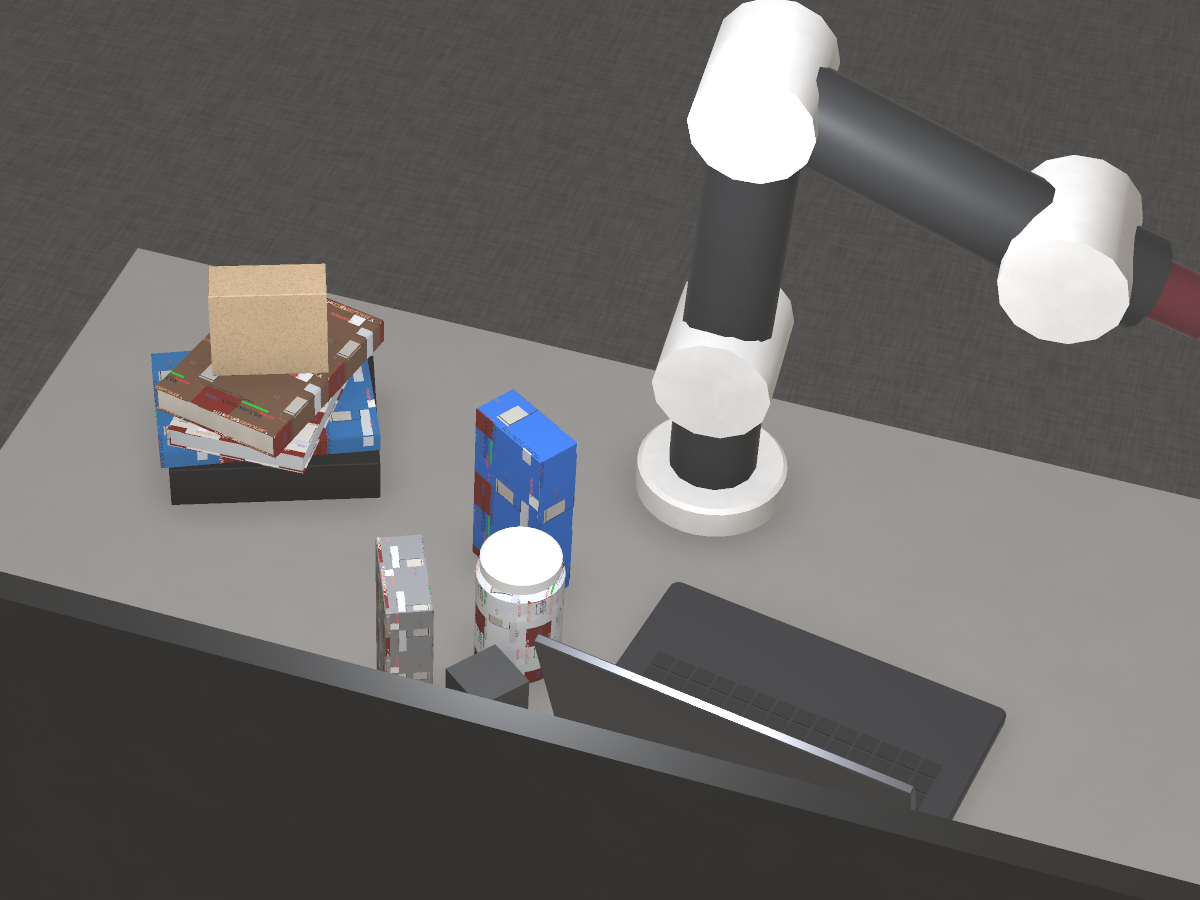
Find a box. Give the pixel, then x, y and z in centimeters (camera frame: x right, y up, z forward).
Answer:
[268, 319], at (-29.1, 11.4, 250.3)

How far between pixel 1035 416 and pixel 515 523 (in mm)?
1572

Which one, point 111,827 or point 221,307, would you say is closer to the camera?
point 111,827

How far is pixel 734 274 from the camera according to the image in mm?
2397

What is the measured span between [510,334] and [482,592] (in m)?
1.605

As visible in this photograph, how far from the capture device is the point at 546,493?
241.4 centimetres

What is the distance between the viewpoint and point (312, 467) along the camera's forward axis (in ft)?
8.389

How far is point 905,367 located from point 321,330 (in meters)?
1.574

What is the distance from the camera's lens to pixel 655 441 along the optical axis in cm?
261.3

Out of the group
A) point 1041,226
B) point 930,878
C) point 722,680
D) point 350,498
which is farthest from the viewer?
point 350,498

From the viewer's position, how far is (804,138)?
7.437ft

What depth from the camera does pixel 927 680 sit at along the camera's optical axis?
2.444 metres

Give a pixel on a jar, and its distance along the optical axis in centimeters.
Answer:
(519,595), 235.9 centimeters

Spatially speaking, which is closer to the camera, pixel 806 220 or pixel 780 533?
pixel 780 533

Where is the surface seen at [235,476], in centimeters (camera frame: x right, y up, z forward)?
(-32.6, -2.4, 255.5)

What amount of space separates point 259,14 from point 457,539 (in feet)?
6.929

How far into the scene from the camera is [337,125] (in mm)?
4284

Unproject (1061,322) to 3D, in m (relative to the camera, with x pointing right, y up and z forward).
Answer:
(0.368, 0.102, 2.276)

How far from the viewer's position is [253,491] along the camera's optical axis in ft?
8.431
